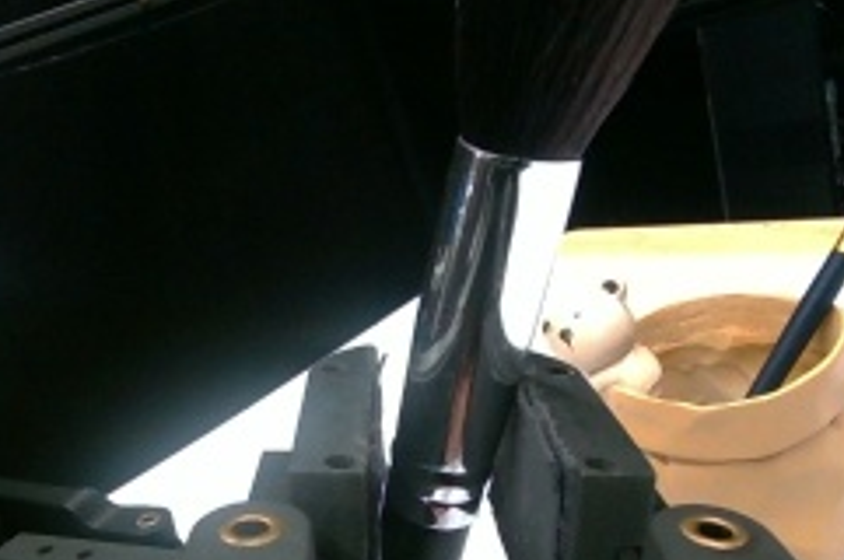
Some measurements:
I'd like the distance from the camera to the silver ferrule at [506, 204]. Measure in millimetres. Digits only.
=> 79
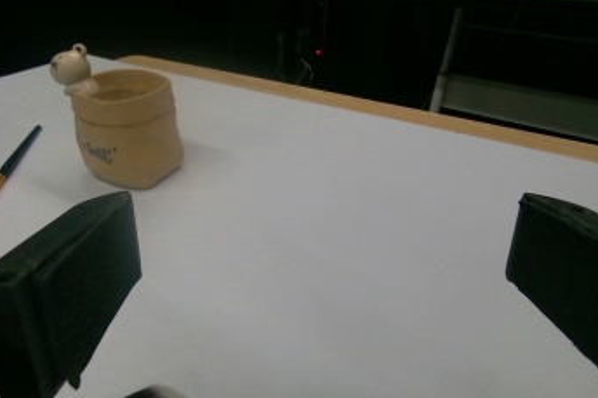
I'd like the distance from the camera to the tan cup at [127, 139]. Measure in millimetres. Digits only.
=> 280
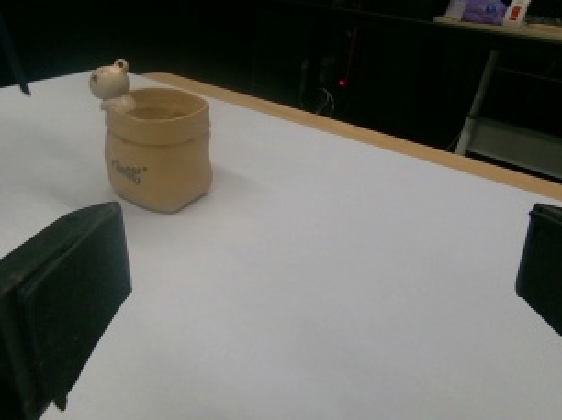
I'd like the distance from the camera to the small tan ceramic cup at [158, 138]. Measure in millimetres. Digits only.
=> 276
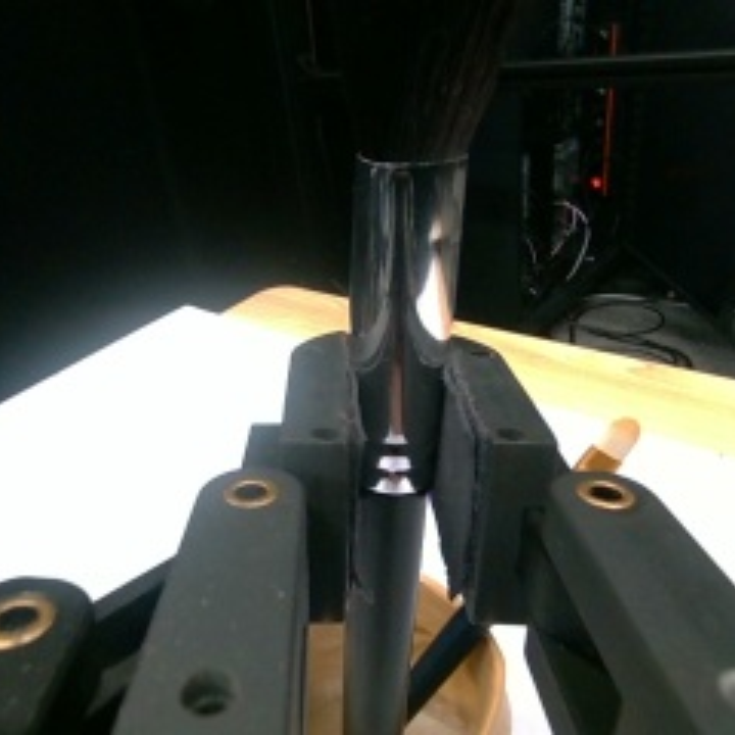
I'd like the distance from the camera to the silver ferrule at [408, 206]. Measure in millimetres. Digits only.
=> 81
